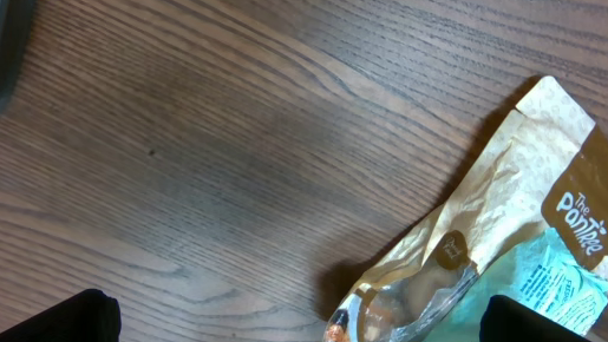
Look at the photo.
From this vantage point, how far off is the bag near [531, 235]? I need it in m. Around 0.208 metres.
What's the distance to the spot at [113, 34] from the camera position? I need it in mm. Approximately 213 millimetres.
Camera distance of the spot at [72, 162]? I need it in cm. Around 23.1 centimetres.
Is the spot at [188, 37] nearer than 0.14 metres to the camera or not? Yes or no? no
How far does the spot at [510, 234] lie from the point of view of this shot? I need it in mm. Estimated at 209 millimetres.
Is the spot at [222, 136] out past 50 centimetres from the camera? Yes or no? no
